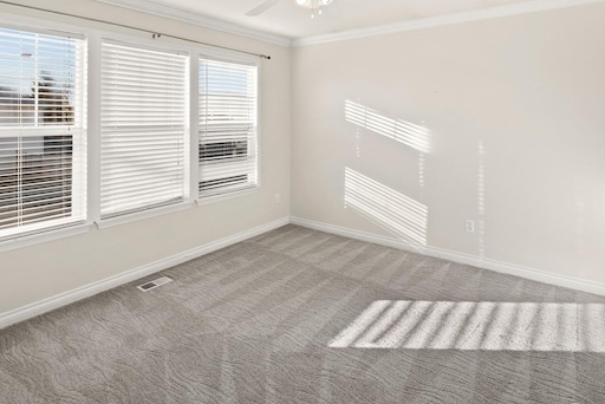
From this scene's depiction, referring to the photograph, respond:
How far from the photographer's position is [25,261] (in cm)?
293

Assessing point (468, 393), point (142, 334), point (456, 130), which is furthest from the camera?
point (456, 130)

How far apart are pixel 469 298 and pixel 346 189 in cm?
204

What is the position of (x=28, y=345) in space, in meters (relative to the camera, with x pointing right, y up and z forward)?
(-1.79, -0.94, 2.61)

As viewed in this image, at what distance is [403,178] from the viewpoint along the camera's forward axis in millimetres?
4571

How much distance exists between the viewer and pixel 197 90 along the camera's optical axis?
13.5 ft

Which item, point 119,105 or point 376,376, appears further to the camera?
point 119,105

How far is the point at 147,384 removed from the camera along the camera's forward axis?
89.7 inches

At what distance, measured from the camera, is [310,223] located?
5522mm

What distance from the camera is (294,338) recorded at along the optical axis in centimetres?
281

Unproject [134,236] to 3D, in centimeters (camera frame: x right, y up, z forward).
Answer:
(-156, -32, 369)

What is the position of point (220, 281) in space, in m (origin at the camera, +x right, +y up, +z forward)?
(-0.75, -0.72, 3.71)

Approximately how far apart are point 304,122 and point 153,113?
219 cm

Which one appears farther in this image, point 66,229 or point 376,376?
point 66,229

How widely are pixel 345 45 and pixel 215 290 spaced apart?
3209 mm

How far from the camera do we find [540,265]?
3877 mm

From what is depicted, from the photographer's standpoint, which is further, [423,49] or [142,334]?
[423,49]

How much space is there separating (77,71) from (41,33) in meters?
0.36

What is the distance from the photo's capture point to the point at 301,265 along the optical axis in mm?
4194

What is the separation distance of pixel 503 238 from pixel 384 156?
1.48 m

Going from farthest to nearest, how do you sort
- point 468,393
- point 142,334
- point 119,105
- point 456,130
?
point 456,130 > point 119,105 > point 142,334 > point 468,393

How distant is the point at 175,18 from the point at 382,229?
319 cm

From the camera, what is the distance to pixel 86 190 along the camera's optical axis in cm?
325
